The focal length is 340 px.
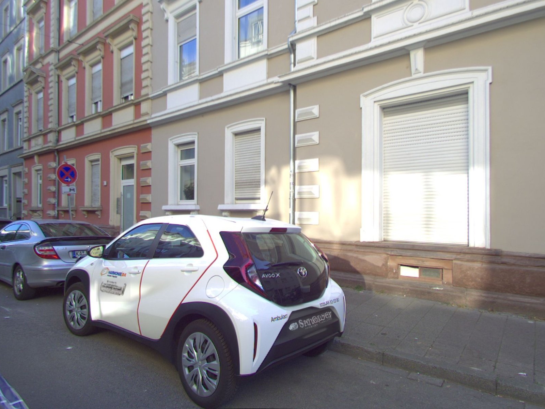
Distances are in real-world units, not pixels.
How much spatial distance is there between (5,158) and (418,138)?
2304 centimetres

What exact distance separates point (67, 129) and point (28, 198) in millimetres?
5147

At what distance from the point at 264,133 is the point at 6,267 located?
577 cm

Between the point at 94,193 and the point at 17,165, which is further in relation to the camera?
the point at 17,165

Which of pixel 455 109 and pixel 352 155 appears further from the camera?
pixel 352 155

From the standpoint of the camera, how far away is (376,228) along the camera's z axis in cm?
624

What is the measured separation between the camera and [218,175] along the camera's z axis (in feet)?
29.1

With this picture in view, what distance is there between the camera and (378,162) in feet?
20.4

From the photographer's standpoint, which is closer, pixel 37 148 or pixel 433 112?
pixel 433 112

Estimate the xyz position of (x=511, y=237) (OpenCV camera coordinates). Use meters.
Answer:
(3.42, 0.46, 5.03)

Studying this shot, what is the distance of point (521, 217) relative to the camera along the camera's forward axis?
500cm

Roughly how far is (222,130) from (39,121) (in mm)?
13032

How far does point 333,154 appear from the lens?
671 centimetres

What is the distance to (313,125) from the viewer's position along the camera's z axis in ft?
22.9

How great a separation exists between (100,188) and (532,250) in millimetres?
12798

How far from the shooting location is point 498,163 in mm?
5168

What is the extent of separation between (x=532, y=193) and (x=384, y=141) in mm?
2351

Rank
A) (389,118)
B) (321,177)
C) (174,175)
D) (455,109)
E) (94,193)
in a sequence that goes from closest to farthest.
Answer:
(455,109), (389,118), (321,177), (174,175), (94,193)

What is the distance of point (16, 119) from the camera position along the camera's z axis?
18.8m

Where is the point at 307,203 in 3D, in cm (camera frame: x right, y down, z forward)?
(71, -3, 705)

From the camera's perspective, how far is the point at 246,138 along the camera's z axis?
861cm

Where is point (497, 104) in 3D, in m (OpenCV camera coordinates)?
(3.29, -1.43, 5.13)

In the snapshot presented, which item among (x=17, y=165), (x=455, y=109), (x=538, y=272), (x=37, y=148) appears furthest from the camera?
(x=17, y=165)
